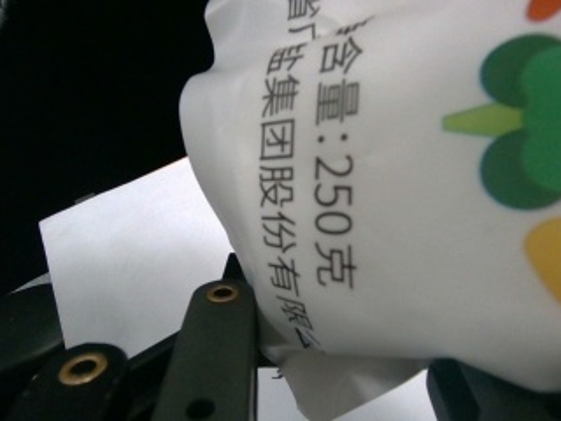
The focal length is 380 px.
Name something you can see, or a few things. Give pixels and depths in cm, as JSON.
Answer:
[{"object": "white pouch", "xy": [446, 202], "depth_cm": 5.3}]

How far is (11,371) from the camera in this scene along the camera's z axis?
28.0 cm

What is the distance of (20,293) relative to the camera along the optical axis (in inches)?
13.12

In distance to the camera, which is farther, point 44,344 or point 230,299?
point 44,344

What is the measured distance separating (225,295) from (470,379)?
49mm

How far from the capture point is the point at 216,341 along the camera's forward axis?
0.067 meters

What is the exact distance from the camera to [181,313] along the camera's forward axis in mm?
226

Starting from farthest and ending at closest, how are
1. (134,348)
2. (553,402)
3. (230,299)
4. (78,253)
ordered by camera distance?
(78,253), (134,348), (230,299), (553,402)

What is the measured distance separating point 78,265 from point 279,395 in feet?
0.623

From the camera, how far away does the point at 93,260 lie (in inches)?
11.20

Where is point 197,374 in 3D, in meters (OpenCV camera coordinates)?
(-0.013, 0.026, 0.060)

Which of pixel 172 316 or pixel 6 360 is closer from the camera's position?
pixel 172 316

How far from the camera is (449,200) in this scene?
0.174 ft

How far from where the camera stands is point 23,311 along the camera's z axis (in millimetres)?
314

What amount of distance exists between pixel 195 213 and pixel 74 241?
100 mm

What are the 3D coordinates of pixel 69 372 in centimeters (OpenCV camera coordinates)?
(-3.4, 2.6, 6.2)

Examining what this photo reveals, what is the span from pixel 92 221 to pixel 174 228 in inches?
3.38

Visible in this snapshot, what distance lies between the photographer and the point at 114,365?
6.3cm
